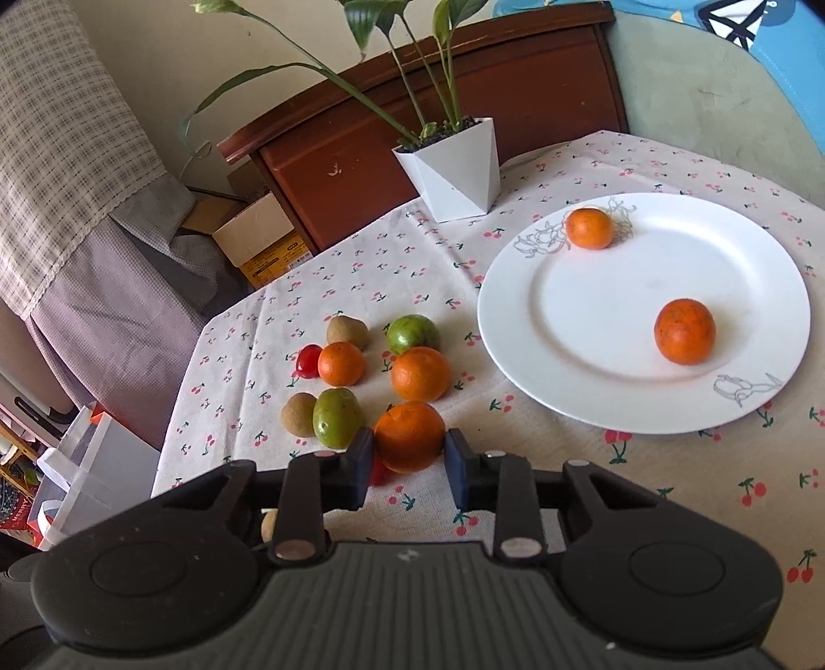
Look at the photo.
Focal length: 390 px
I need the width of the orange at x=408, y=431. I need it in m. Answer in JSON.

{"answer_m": 0.028}

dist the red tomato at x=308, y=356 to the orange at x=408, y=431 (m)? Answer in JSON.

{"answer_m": 0.148}

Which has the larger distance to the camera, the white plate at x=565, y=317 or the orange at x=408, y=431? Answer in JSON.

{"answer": "white plate"}

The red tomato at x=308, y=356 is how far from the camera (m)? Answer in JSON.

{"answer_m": 0.266}

